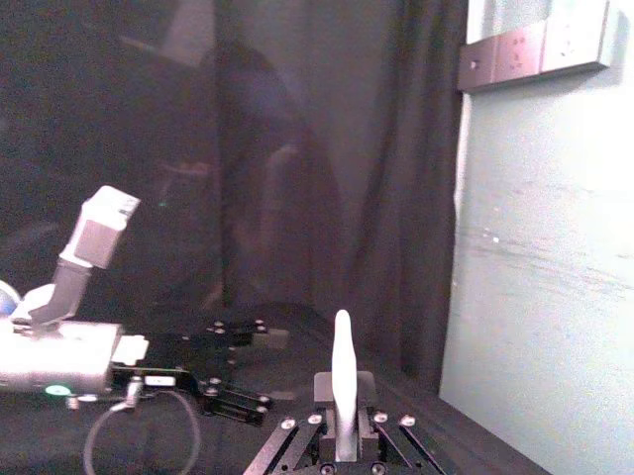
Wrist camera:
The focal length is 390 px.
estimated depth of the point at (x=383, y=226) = 0.863 m
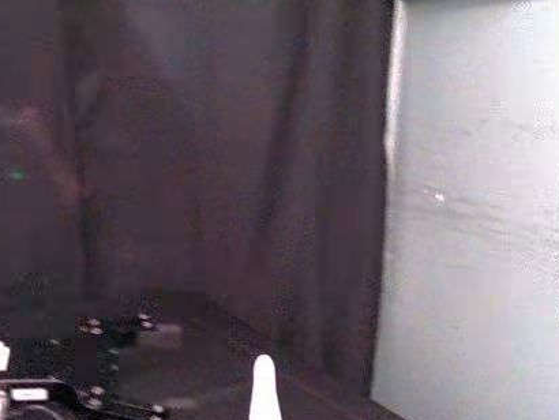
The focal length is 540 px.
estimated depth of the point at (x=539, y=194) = 0.743 m
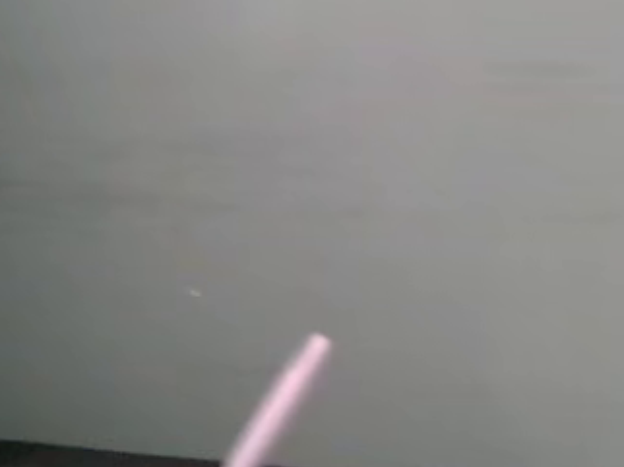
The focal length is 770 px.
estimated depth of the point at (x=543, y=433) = 0.813 m
